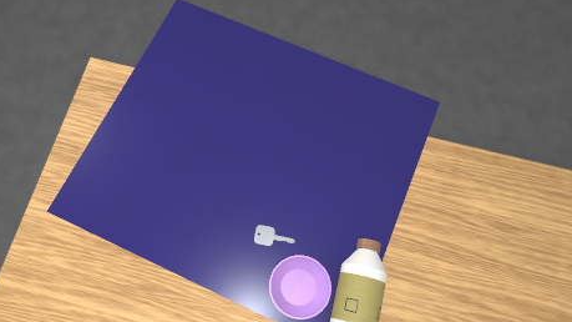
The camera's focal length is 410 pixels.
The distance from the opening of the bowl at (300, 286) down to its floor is 0.018 meters.
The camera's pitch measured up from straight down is 20°.
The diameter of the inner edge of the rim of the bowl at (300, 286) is 0.078 meters.
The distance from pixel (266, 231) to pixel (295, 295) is 0.096 meters.
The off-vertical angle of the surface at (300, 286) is 90°.
